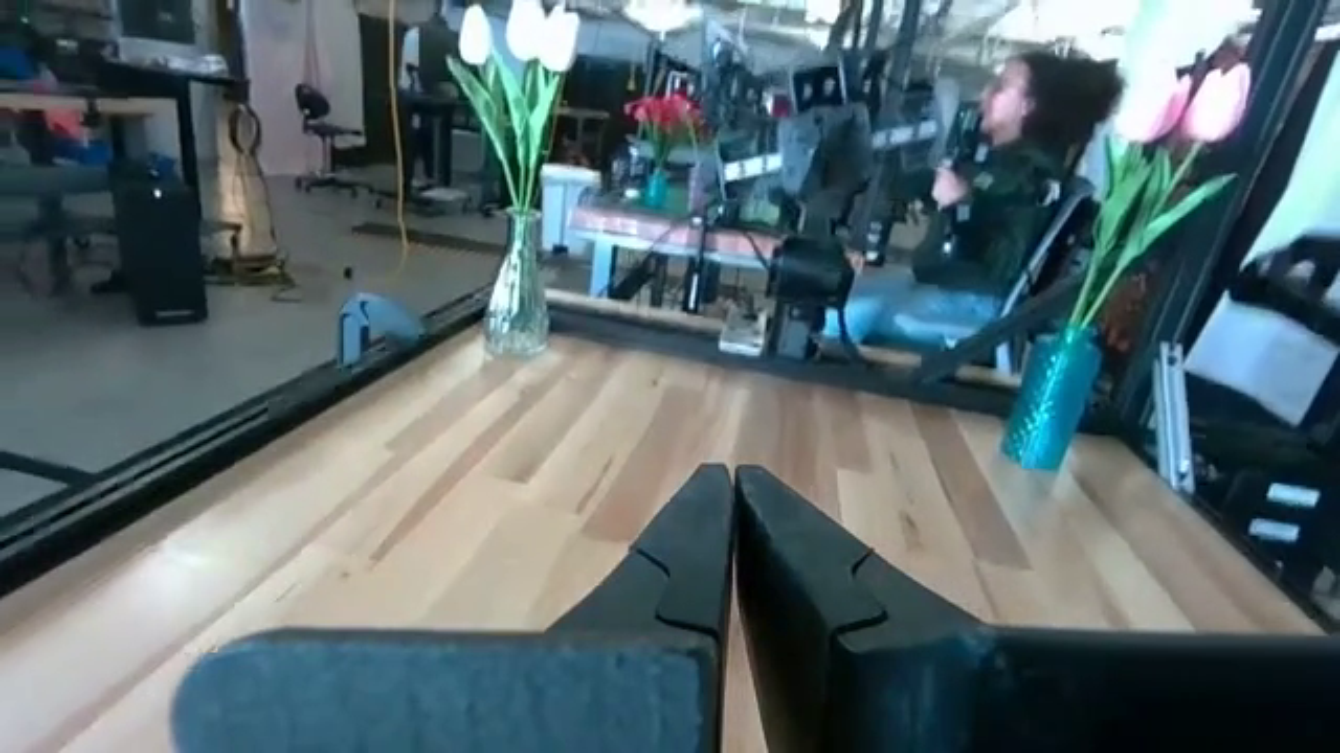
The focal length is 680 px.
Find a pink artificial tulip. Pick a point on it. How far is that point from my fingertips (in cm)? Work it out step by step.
Where the fingertips would meet: pixel (737, 501), depth ≈ 11.0 cm
Pink artificial tulip: pixel (1217, 107), depth ≈ 47.6 cm
Ahead = object depth - fingertip depth = 47.6 - 11.0 = 36.6 cm
Right of the fingertips ≈ 37.6 cm
Down from the fingertips ≈ -21.4 cm
Total distance = √(ahead² + right² + down²) = √(36.6² + 37.6² + (-21.4)²) = 56.7 cm
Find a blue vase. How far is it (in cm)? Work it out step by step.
Pixel: (1062, 364)
Edges: (1028, 469), (1075, 328)
Apparent span = √((1075 - 1028)² + (469 - 328)²) = 149 px
Actual span ≈ 13.5 cm
Depth = focal length × actual span / apparent span = 680 × 13.5 / 149 = 61.6 cm
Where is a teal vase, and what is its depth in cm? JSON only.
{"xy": [658, 185], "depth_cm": 221.1}
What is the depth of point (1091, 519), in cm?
54.8
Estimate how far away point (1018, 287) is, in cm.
198.7
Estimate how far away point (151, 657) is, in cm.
29.9
